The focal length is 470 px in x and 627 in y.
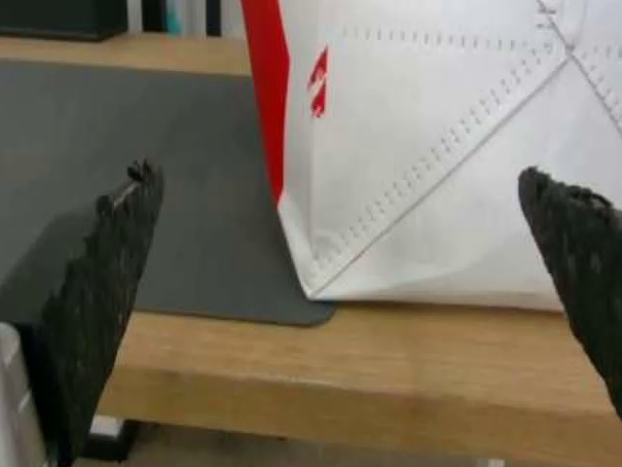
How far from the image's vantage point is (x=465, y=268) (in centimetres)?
22.3

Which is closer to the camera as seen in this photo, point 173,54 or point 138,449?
point 173,54

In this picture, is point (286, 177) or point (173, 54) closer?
point (286, 177)

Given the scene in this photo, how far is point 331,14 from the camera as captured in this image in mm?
198

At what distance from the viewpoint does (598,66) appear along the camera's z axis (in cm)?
19.1

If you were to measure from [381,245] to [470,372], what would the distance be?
57 millimetres

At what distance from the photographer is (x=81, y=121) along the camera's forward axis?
1.472 feet

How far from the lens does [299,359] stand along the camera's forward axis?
0.217 m

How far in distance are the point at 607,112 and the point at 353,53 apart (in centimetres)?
10.7

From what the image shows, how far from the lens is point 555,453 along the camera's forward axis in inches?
8.29

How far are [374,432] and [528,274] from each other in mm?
89

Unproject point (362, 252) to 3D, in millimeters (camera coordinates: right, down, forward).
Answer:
(24, 6, 226)

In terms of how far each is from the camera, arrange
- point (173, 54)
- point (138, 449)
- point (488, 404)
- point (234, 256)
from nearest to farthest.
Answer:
point (488, 404)
point (234, 256)
point (173, 54)
point (138, 449)

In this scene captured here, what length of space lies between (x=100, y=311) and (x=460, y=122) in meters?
0.156

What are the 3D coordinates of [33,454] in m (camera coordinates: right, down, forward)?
(-0.046, 0.027, 0.079)

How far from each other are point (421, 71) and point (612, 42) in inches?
2.99

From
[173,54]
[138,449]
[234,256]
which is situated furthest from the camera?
[138,449]

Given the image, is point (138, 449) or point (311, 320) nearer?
point (311, 320)

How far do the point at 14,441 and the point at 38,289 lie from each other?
0.083 feet

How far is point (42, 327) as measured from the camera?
8.0 centimetres

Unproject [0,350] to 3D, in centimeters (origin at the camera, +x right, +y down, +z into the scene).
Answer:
(-5.0, 1.4, 7.6)

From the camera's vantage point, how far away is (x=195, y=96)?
1.725ft

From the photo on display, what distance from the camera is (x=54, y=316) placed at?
8.4 cm
